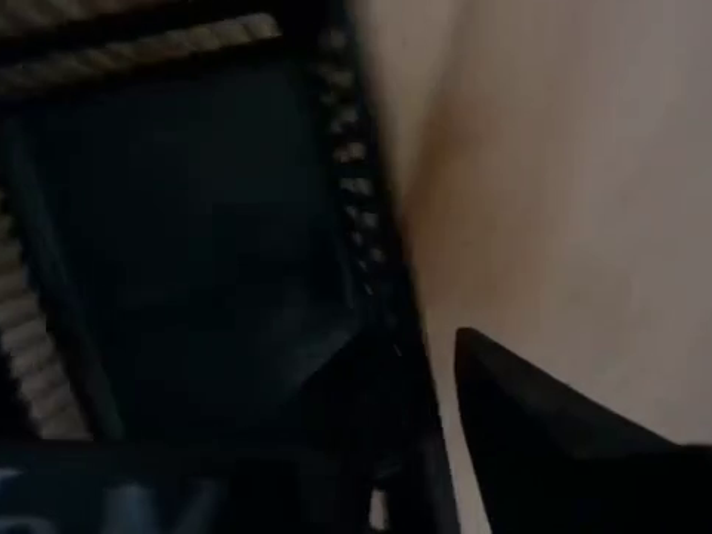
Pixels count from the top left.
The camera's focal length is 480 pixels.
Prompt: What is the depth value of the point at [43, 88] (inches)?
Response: Depth: 5 inches.

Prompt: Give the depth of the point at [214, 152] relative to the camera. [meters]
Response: It's about 0.14 meters away.

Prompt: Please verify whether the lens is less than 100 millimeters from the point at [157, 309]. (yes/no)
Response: no

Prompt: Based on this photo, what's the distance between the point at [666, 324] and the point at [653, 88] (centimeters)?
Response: Somewhere around 7 centimeters.

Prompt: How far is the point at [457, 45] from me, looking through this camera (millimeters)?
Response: Around 131 millimeters.

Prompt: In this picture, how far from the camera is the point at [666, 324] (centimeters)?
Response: 14 centimeters, roughly.

